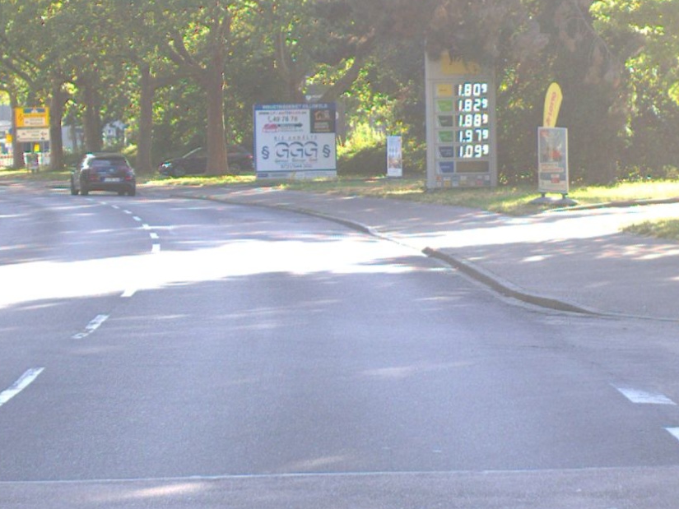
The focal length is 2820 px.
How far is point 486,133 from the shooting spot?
7152 cm

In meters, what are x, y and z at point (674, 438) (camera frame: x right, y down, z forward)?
(1.71, 0.93, 14.42)

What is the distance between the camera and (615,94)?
6507 cm

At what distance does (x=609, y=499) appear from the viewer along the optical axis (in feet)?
39.0

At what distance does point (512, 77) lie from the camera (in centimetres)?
7144

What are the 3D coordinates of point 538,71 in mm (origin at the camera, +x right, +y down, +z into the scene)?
(5077, -4640, 71726)

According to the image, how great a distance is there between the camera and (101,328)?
78.6ft

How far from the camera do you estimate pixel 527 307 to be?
26304mm

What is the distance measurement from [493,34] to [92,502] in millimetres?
59793

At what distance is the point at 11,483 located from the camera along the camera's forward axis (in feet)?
42.7

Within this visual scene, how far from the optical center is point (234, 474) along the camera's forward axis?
13.2 meters

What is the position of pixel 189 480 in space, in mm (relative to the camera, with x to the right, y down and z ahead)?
(-685, 1030, 12961)

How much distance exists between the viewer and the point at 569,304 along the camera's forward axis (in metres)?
25.6
